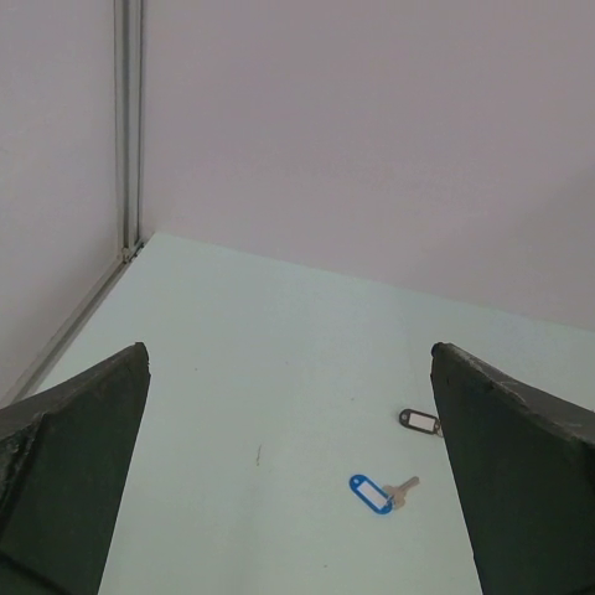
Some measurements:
Where does the key at pixel [396, 495] sit, left or right, with respect to the gripper?
(A) left
(B) right
(B) right
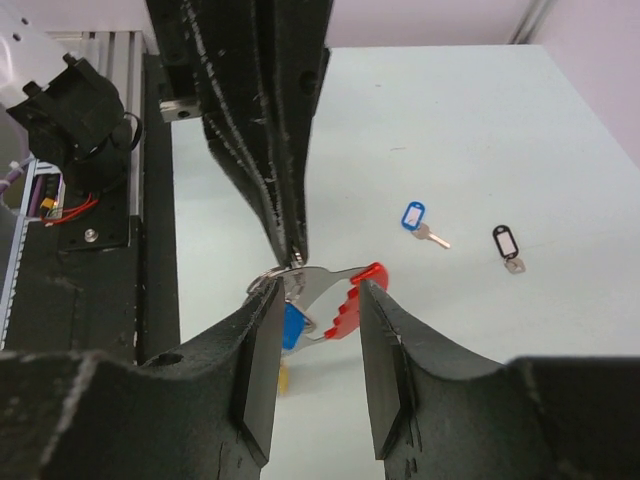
Where does the blue-tagged key at pixel [412, 219] sit, left or right, with respect to the gripper?
(A) right
(B) left
(A) right
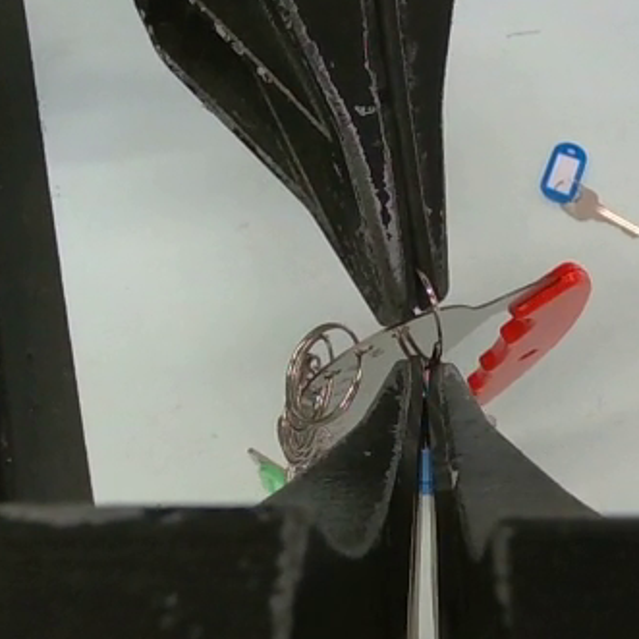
Where does the blue-tagged key at pixel [566, 166] sit, left or right, with respect to the gripper?
(A) left
(B) right
(B) right
